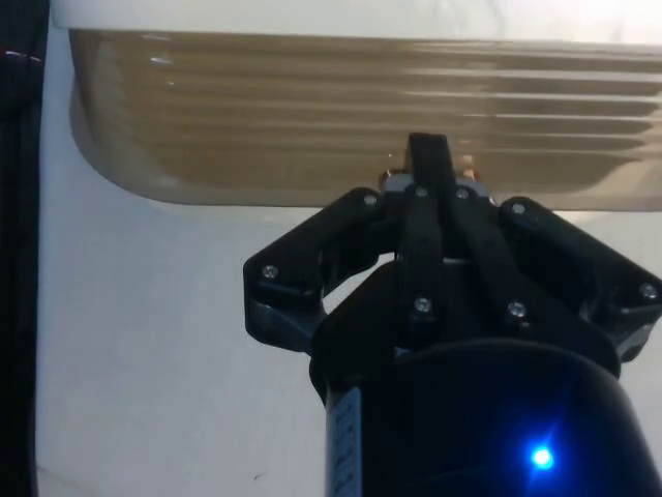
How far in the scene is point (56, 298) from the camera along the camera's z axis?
563mm

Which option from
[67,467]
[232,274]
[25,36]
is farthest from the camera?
[25,36]

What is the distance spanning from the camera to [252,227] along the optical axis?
542 millimetres

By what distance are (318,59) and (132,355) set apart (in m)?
0.434

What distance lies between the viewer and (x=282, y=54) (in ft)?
0.751

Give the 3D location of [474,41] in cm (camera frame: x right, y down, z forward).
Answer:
(5.0, -7.7, 22.4)

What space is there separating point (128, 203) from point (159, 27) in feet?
1.092

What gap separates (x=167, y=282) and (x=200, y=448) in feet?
0.618

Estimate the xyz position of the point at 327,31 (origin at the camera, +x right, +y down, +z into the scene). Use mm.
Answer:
(-2, -79, 218)

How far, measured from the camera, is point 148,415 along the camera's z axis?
24.36 inches

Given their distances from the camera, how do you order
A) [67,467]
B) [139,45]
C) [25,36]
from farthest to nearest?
[25,36] > [67,467] > [139,45]

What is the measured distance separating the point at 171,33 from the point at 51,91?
0.317m

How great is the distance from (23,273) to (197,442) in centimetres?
86.8

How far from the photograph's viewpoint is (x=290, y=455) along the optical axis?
64.7cm

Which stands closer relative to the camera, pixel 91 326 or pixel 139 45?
pixel 139 45

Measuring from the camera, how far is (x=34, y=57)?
47.16 inches

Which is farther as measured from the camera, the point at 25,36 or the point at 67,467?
the point at 25,36

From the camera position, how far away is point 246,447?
641 millimetres

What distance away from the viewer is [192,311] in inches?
22.55

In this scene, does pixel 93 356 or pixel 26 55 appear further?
pixel 26 55

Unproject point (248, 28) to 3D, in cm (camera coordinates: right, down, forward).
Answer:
(-2.9, -7.9, 21.6)

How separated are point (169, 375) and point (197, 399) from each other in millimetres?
37

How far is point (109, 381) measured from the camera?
60.0cm
